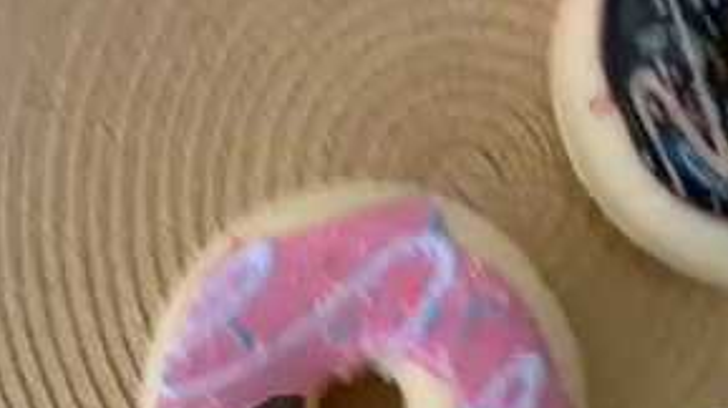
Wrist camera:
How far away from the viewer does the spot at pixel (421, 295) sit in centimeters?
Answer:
13.4
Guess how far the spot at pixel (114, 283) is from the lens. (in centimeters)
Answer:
17.8
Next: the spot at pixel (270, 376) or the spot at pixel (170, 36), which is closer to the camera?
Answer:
spot at pixel (270, 376)
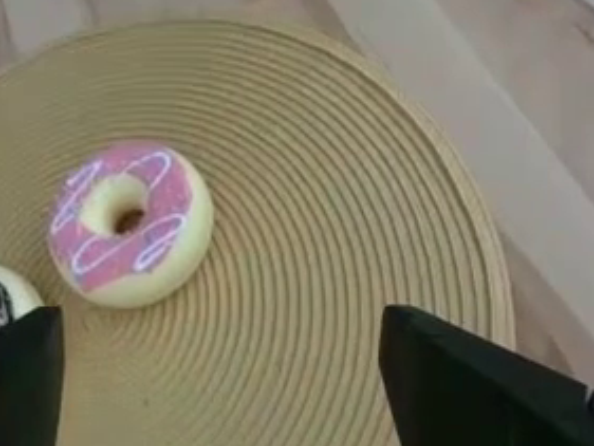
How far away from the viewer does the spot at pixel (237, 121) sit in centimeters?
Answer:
35.6
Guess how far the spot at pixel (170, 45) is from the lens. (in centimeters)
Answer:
38.6
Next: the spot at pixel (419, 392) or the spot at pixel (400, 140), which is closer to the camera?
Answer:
spot at pixel (419, 392)
